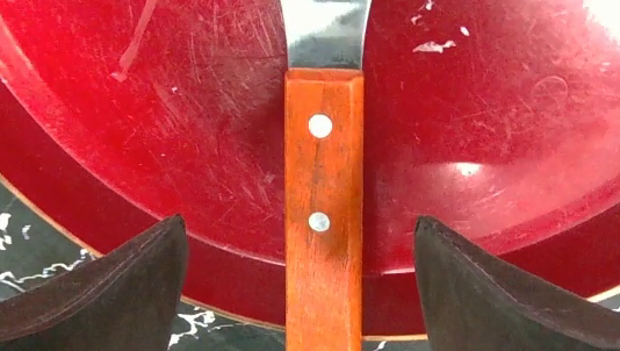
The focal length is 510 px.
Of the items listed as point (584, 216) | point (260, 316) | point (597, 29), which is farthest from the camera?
point (260, 316)

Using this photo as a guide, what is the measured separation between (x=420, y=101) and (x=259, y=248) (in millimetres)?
87

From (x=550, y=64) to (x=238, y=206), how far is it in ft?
0.390

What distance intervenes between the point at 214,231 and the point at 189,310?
0.185 ft

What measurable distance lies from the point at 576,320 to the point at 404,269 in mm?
119

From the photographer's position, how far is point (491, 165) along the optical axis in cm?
16.4

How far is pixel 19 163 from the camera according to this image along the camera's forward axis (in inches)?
7.35

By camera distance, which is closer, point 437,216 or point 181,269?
point 181,269

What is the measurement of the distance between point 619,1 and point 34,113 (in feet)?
0.659

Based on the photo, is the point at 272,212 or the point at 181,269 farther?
the point at 272,212

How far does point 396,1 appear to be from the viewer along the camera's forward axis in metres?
0.147

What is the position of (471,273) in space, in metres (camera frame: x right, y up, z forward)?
(0.032, -0.019, 0.099)

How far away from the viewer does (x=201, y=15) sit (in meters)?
0.163

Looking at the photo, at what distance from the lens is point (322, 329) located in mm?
168

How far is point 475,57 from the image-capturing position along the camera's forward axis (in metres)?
0.150

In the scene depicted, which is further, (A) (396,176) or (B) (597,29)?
(A) (396,176)

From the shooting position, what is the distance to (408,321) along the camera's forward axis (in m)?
0.179

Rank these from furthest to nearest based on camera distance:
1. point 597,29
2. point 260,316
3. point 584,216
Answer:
point 260,316
point 584,216
point 597,29

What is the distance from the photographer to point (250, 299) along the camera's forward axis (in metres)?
0.191

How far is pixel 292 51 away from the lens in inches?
5.95

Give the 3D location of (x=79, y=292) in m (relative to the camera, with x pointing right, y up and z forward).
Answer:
(-0.040, -0.020, 0.088)

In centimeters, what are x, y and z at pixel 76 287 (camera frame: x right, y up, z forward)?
(-4.2, -2.0, 9.0)

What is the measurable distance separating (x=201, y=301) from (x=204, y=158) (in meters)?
0.054
